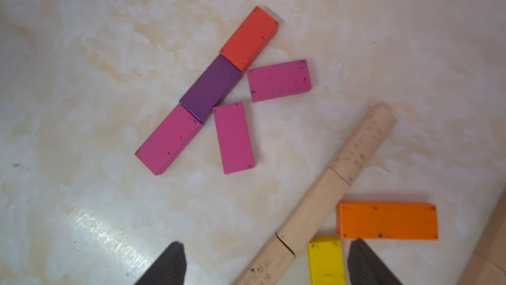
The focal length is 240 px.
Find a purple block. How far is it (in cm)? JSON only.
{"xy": [211, 89], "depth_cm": 23.3}
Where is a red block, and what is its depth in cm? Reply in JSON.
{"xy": [249, 37], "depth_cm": 24.1}
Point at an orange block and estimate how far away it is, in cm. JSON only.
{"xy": [386, 221], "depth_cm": 21.8}
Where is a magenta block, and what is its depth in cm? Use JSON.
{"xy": [168, 141], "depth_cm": 22.5}
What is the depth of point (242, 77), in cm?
24.7
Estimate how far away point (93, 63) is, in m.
0.248
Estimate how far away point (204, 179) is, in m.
0.235
